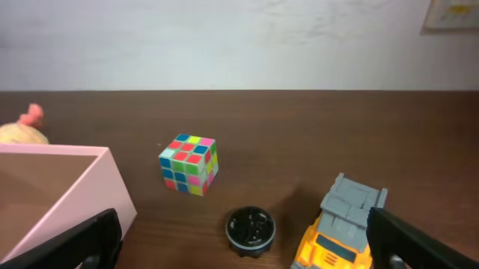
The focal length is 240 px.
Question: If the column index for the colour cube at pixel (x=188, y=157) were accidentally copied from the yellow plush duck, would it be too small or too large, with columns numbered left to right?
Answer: too small

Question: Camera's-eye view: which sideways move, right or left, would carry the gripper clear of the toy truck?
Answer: left

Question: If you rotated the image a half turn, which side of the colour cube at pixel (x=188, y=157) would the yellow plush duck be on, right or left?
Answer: right

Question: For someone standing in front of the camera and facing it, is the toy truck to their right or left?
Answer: left

